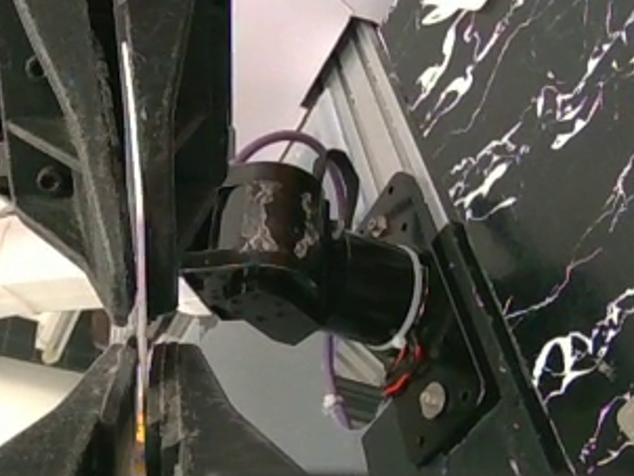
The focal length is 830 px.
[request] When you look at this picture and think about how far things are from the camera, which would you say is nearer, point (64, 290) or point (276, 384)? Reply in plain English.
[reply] Point (64, 290) is closer to the camera.
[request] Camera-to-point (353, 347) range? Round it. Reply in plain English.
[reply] Somewhere near 57 cm.
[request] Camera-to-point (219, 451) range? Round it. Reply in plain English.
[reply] 9 cm.
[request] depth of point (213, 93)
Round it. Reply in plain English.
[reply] That's 22 cm.
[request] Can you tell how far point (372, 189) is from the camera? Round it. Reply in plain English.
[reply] Roughly 61 cm.
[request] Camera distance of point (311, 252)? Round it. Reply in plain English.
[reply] Estimated at 44 cm.
